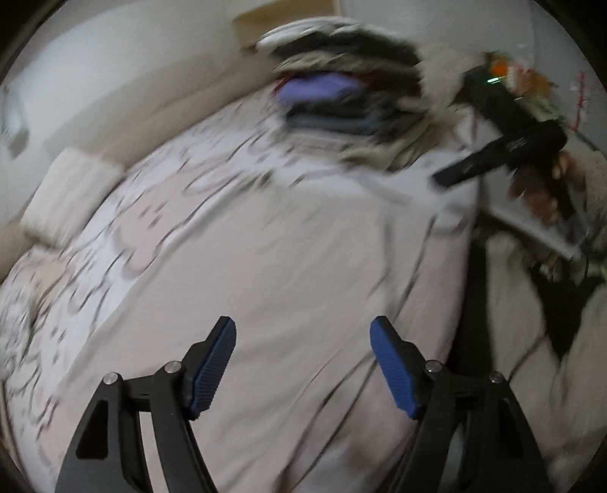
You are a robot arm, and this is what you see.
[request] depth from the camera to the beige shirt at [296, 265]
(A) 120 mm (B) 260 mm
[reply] B
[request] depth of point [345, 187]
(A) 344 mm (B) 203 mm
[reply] A
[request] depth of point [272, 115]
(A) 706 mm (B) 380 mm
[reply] A
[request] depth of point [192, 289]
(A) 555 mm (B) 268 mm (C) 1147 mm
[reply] B
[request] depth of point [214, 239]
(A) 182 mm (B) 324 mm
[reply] B
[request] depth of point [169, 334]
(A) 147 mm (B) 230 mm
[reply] B
